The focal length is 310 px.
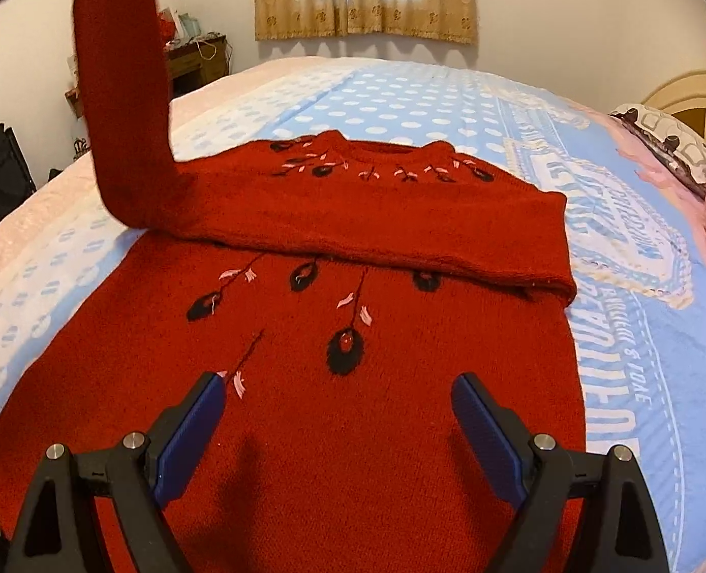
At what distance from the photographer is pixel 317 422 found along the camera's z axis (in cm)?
13.3

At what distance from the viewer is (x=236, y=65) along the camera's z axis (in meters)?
1.910

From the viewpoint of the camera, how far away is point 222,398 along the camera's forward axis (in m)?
0.100

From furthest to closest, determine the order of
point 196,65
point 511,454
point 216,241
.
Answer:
1. point 196,65
2. point 216,241
3. point 511,454

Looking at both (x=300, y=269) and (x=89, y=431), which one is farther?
(x=300, y=269)

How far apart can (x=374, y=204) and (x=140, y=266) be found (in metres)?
0.209

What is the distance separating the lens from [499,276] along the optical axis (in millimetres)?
191

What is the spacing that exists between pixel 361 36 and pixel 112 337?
7.333 feet

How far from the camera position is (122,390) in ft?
0.453

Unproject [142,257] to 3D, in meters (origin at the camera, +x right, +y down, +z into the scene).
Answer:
(-0.183, -0.026, 0.228)

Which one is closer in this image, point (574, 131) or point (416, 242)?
point (416, 242)

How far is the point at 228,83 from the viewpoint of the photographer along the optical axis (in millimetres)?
786

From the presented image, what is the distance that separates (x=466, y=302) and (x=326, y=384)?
9.9 cm

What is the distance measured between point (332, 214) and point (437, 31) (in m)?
1.966

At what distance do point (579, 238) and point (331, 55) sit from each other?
2185 millimetres

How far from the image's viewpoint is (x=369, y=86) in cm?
62.1

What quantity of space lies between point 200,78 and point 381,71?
5.731ft

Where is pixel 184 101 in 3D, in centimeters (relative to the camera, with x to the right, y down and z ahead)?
(-47.0, -53.2, 68.2)

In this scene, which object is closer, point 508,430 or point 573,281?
point 508,430

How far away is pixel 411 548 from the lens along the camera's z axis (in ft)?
0.291

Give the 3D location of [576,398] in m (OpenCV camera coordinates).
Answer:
(0.125, 0.061, 0.132)

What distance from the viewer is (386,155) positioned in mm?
341

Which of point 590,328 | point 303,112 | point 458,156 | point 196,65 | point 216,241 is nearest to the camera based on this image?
point 590,328
